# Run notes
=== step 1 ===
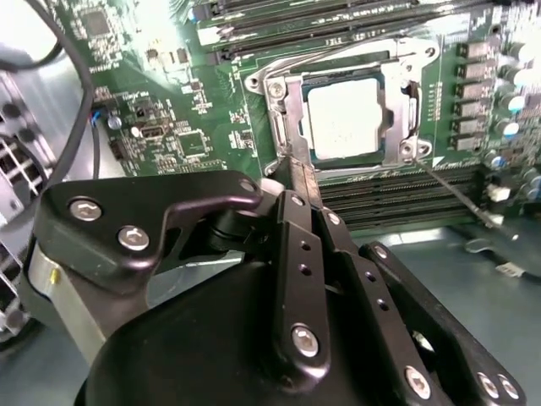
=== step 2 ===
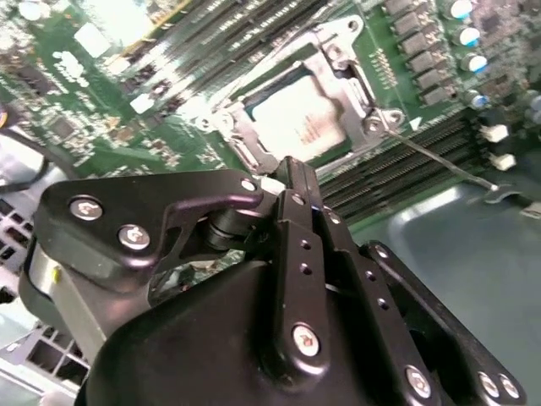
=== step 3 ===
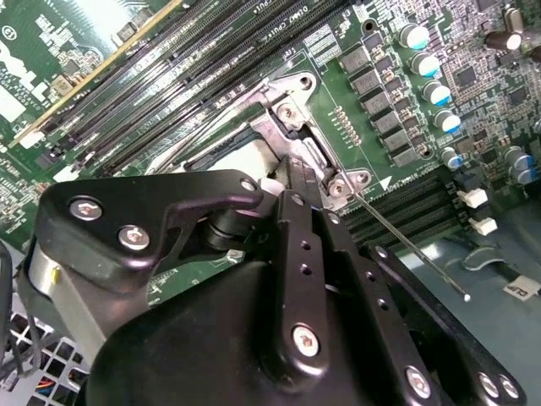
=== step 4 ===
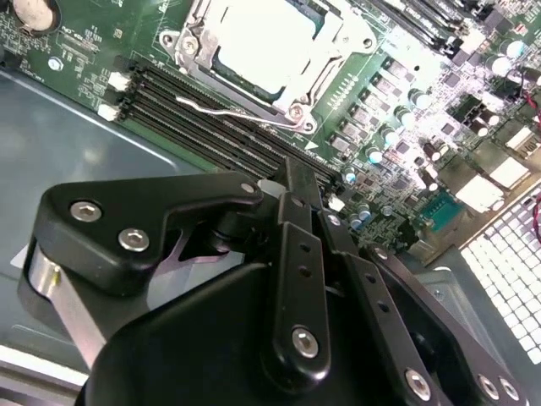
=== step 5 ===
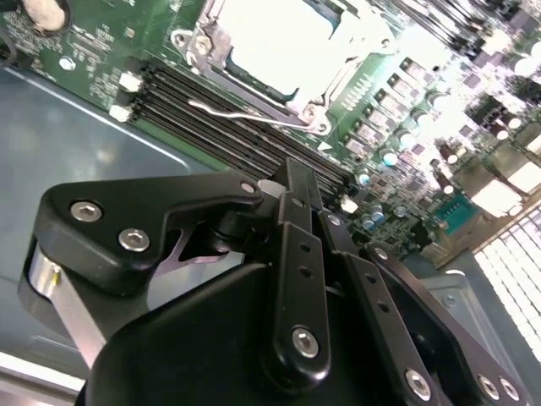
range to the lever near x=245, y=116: 20cm
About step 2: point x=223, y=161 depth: 21cm
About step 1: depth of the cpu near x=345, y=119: 19cm
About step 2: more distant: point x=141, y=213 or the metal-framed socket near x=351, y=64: the metal-framed socket near x=351, y=64
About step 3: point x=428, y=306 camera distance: 10cm
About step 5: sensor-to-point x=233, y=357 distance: 6cm
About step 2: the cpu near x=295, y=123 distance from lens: 19cm
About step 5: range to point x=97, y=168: 18cm
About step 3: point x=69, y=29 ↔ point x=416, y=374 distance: 16cm
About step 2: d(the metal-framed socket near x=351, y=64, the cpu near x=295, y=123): 4cm
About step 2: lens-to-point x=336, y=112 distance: 18cm
